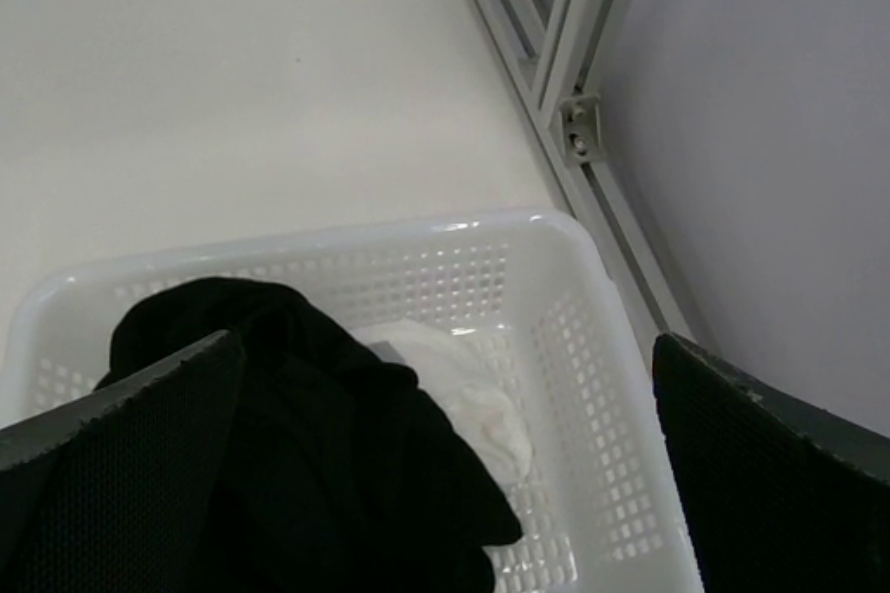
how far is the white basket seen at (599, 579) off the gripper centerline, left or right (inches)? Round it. Right by 3 in.
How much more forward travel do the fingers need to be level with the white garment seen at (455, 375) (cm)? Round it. 15 cm.
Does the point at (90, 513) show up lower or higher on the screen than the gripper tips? Lower.
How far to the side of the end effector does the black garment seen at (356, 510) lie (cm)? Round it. Left by 4 cm.
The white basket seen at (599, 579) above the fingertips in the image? No.
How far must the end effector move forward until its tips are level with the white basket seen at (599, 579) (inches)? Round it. 1 in.
